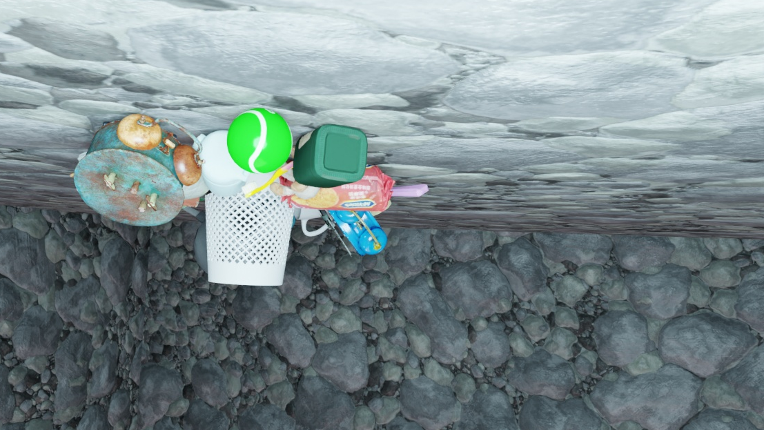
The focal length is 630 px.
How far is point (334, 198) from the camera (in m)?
0.93
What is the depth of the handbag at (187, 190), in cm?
92.5
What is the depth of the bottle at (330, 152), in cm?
74.5
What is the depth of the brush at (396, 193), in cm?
115.5
